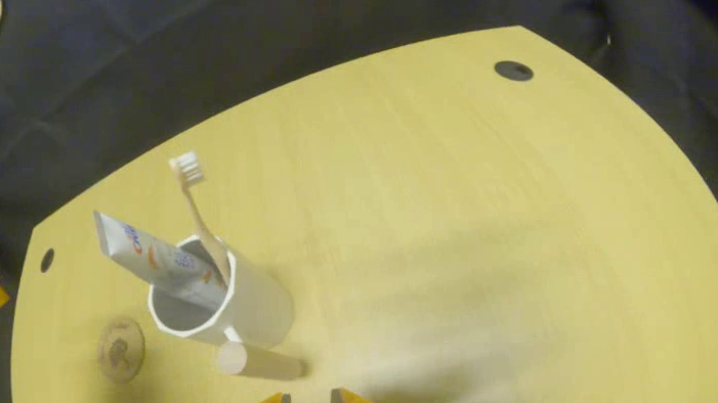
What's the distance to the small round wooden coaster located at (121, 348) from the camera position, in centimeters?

26.8 centimeters

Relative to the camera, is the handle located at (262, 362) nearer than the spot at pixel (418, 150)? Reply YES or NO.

YES

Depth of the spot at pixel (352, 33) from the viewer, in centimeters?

48.9 centimeters

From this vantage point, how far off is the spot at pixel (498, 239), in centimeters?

25.9 centimeters

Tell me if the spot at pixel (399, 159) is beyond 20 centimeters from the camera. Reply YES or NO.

YES

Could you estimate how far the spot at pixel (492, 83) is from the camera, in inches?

15.3 inches

